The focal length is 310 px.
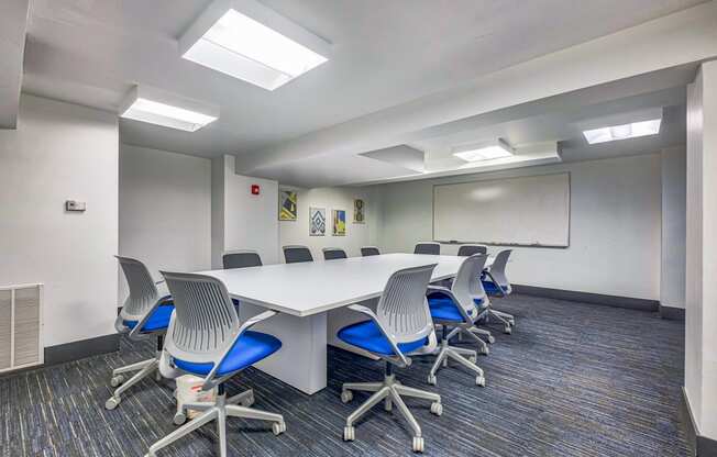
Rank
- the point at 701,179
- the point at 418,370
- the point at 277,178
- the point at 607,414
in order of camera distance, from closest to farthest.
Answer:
the point at 701,179 → the point at 607,414 → the point at 418,370 → the point at 277,178

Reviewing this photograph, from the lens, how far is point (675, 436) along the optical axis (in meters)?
1.83

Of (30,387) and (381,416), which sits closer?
(381,416)

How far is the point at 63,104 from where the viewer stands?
9.32 feet

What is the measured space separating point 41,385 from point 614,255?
727cm

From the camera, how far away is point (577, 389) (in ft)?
7.80

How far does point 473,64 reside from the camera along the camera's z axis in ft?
7.32

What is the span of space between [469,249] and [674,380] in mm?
2966

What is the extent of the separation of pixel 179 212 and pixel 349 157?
2866 millimetres

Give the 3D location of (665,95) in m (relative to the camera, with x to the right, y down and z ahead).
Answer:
(2.41, -1.05, 2.39)

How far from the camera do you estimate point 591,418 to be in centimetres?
202

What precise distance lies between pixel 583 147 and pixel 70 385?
6504 mm

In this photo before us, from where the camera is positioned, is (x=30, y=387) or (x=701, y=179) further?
(x=30, y=387)

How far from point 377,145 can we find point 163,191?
3.38 metres

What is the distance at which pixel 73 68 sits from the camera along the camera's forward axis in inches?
89.8

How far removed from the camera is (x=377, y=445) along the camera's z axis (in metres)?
1.73

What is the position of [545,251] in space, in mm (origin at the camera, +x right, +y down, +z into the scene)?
(3498, 421, 5707)

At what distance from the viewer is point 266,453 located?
1.67 meters

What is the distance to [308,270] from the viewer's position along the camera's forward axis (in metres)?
3.18

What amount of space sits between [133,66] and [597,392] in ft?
14.0

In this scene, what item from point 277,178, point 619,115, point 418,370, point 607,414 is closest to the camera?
point 607,414

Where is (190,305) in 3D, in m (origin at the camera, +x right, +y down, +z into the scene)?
(-0.85, 0.39, 1.55)

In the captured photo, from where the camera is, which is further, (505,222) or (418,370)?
(505,222)
